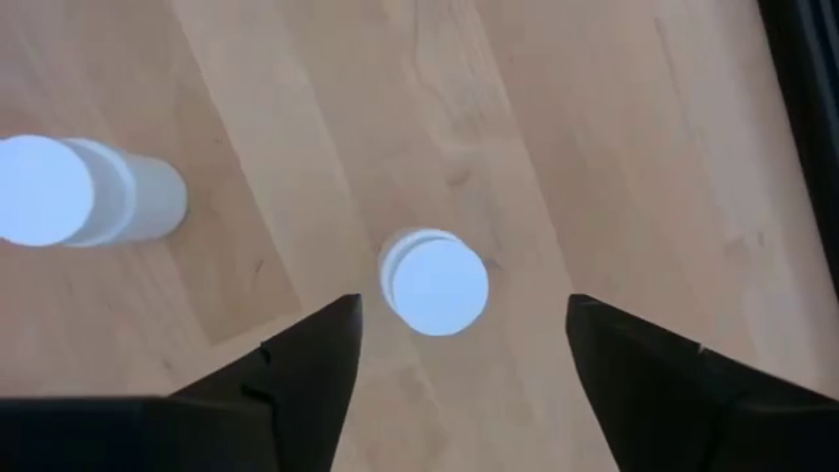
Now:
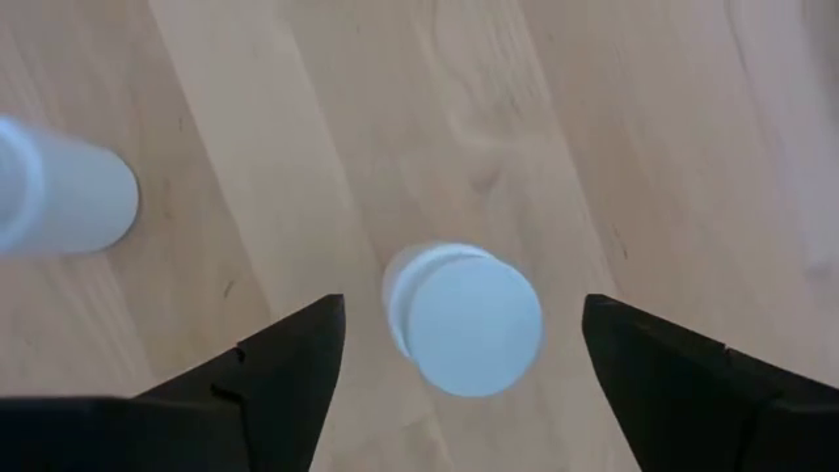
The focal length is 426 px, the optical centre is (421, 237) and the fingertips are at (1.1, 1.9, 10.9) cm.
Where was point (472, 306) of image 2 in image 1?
[437, 274]
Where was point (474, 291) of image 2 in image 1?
[438, 265]
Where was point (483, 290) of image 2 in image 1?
[444, 264]
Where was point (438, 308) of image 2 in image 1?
[413, 276]
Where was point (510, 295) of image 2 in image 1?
[465, 267]
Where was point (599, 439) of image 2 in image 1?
[554, 378]
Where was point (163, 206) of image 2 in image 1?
[207, 203]
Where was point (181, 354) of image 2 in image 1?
[224, 320]
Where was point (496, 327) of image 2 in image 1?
[454, 288]
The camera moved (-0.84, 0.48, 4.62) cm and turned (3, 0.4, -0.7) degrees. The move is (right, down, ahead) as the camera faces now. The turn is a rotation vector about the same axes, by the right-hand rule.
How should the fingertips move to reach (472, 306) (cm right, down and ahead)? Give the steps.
Match in image 1: (437, 274)
Lens distortion: small
Without the rotation = (437, 274) rotated by (-3, -0.4, 0.7) degrees = (434, 297)
Disparity in x = 434 - 472 = -38 px
Pixels from centre = 434 - 421 = 13 px
Depth = (focal length * move right - pixels from centre * move ahead) / disparity = (426 * (-0.84) - 13 * 4.62) / (-38) = (-357.84 - 60.06) / (-38) = -417.9 / (-38) = 11.0 cm
Right of the camera = (x - centre x) * depth / focal length = (472 - 421) * 11.0 / 426 = 1.3 cm
Down from the camera = (y - centre y) * depth / focal length = (306 - 237) * 11.0 / 426 = 1.8 cm
From the fingertips = (right, down, depth) - fingertips = (1.3, 1.8, 11.0) - (1.1, 1.9, 10.9) = (0.2, -0.1, 0.1) cm
Between the fingers? yes
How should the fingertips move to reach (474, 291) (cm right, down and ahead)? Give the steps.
Match in image 1: (438, 265)
Lens distortion: small
Without the rotation = (438, 265) rotated by (-3, -0.4, 0.7) degrees = (435, 288)
Disparity in x = 435 - 474 = -39 px
Pixels from centre = 435 - 421 = 14 px
Depth = (focal length * move right - pixels from centre * move ahead) / disparity = (426 * (-0.84) - 14 * 4.62) / (-39) = (-357.84 - 64.68) / (-39) = -422.52 / (-39) = 10.8 cm
Right of the camera = (x - centre x) * depth / focal length = (474 - 421) * 10.8 / 426 = 1.3 cm
Down from the camera = (y - centre y) * depth / focal length = (291 - 237) * 10.8 / 426 = 1.4 cm
From the fingertips = (right, down, depth) - fingertips = (1.3, 1.4, 10.8) - (1.1, 1.9, 10.9) = (0.2, -0.5, -0.1) cm
Between the fingers? yes
